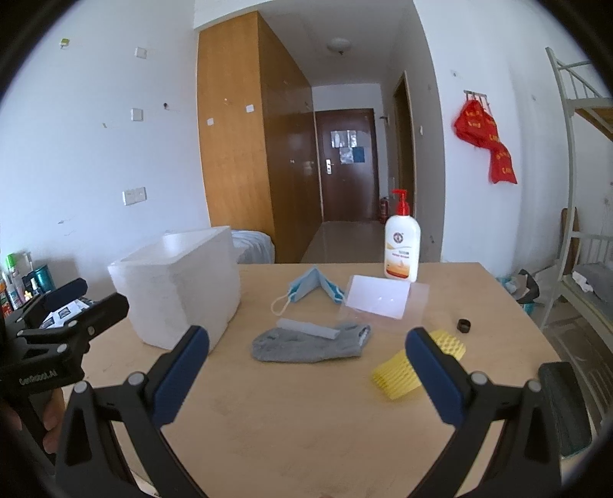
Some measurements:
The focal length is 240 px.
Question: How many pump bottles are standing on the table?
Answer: There is one pump bottle on the table.

Question: Give the depth of the lotion pump bottle at pixel (x=402, y=245) relative to the camera. Answer in centimeters.
Answer: Around 44.8 cm

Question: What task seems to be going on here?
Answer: Handling or sorting items on a table

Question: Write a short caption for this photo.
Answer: Gripper facing a table of household items

Question: Okay, the blue face mask at pixel (x=309, y=286) versus the small black cap at pixel (x=463, y=325): which one's closer to the camera?
Answer: The small black cap

